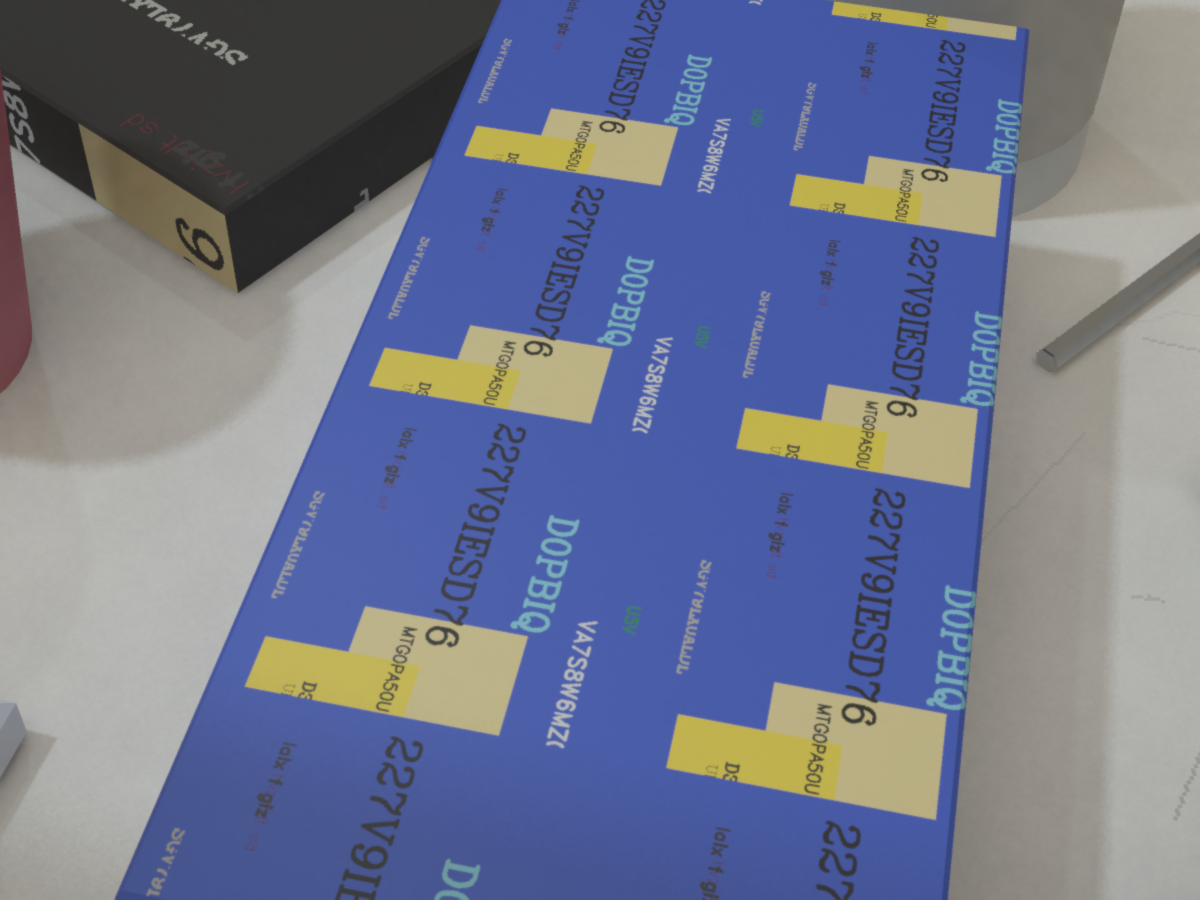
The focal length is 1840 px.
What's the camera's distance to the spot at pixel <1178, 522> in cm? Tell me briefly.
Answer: About 33.0 cm.
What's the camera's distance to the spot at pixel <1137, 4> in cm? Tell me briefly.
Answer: About 43.7 cm.
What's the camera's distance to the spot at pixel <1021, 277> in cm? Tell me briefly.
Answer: About 37.2 cm.
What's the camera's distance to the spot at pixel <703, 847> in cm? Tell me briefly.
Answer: About 21.7 cm.
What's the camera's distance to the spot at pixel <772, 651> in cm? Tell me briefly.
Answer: About 23.6 cm.
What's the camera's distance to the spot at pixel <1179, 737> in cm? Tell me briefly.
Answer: About 29.9 cm.
